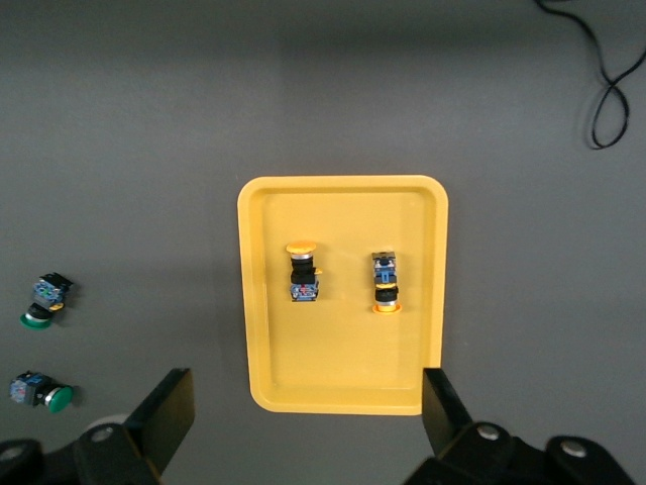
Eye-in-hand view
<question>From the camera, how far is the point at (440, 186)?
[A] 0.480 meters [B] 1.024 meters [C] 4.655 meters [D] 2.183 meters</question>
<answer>A</answer>
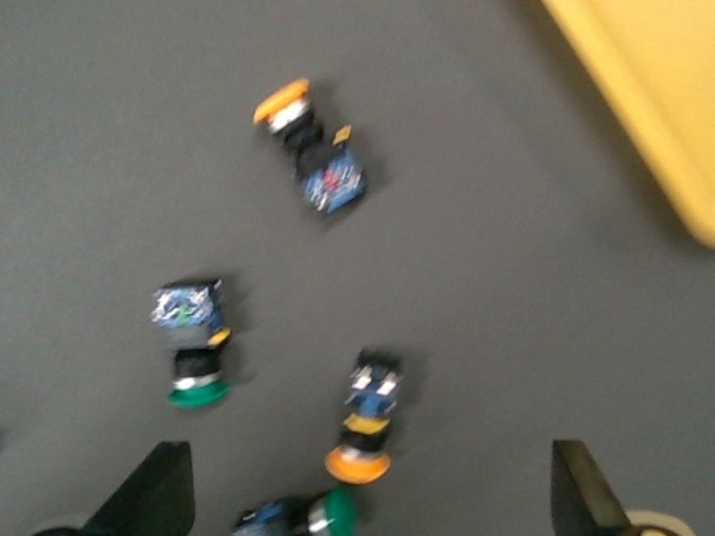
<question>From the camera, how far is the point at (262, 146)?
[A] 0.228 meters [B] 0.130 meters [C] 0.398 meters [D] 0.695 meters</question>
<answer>C</answer>
